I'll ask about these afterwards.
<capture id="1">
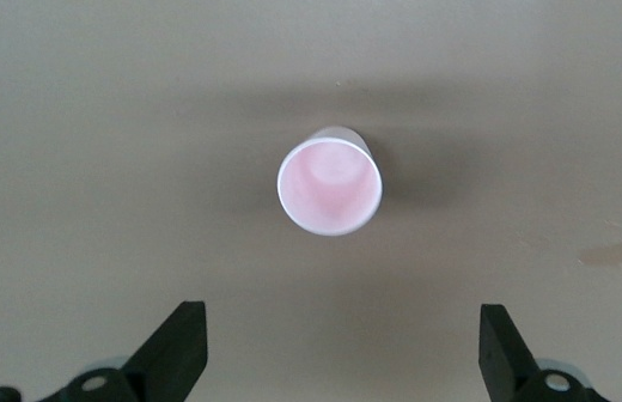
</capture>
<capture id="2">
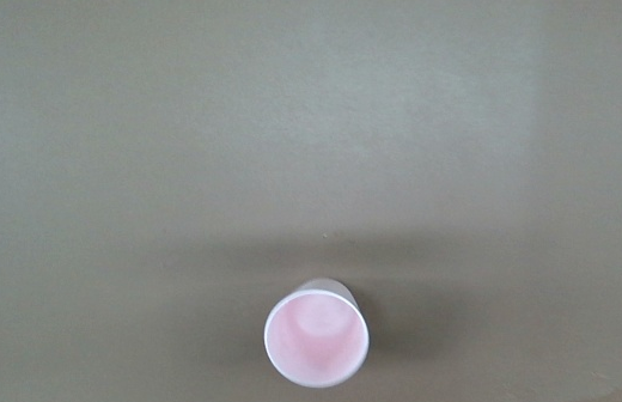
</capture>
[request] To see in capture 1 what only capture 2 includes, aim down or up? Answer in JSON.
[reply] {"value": "up"}
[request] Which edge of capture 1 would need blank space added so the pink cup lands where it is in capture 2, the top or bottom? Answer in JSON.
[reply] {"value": "top"}
